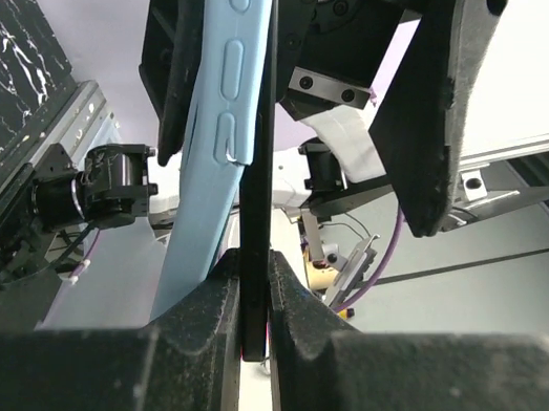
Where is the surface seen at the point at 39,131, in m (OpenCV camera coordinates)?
(-0.305, -0.096, 0.520)

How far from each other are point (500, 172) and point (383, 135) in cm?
390.4

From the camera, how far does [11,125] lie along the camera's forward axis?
0.467m

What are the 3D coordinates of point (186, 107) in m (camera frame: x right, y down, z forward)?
(-0.023, -0.025, 0.106)

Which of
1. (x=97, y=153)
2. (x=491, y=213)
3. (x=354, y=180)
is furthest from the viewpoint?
(x=491, y=213)

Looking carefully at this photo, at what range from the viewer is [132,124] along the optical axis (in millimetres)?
753

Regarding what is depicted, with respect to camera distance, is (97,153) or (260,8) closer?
(260,8)

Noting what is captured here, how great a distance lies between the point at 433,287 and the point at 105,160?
9.439ft

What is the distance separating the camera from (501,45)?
67.2 cm

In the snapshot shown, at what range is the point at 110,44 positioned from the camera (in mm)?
645

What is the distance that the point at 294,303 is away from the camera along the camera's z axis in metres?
0.092

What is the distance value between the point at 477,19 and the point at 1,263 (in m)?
0.462

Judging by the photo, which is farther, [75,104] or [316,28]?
[75,104]

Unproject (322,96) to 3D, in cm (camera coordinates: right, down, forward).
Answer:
(2.2, -4.9, 18.8)

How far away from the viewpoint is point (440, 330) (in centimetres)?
269.7

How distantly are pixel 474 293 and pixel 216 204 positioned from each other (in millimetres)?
3133

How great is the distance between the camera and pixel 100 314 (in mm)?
572

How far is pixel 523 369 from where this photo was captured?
1.28 inches

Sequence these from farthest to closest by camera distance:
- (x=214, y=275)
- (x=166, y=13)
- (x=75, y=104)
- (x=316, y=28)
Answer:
(x=75, y=104), (x=316, y=28), (x=166, y=13), (x=214, y=275)

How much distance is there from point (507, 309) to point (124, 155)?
2.931 meters

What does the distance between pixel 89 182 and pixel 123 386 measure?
0.454 metres

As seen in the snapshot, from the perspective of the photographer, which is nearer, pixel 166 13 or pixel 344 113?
pixel 166 13

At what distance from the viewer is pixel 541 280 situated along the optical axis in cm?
283.0
